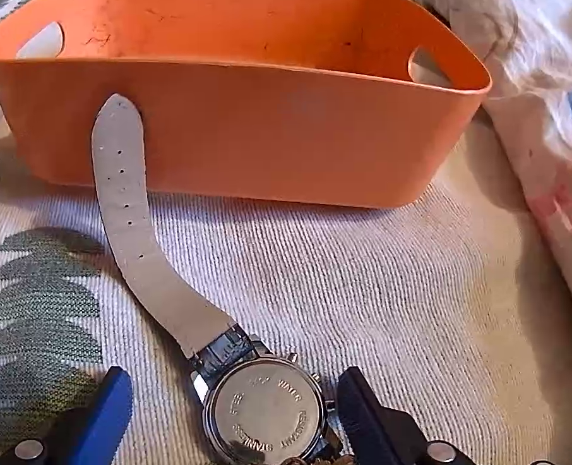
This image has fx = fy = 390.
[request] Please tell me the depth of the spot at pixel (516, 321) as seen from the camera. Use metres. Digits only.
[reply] 0.139
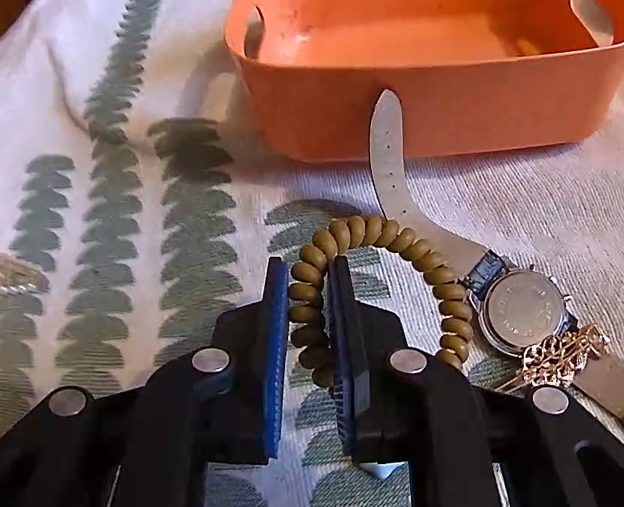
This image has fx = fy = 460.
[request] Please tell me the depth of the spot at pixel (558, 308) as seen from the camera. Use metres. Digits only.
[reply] 0.169
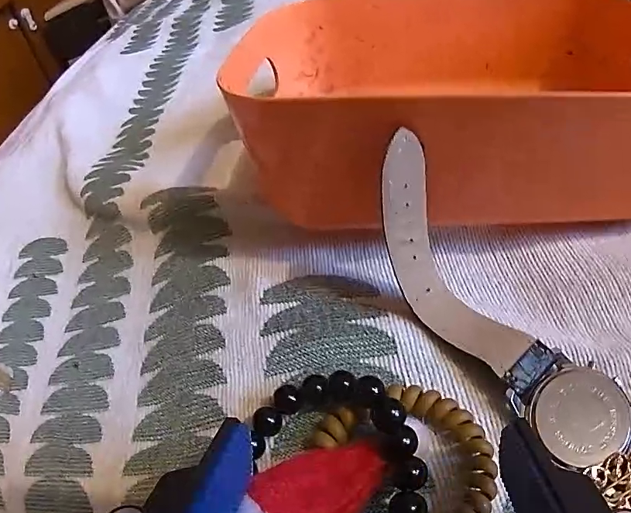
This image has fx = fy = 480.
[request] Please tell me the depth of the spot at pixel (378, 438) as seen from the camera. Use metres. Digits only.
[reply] 0.127
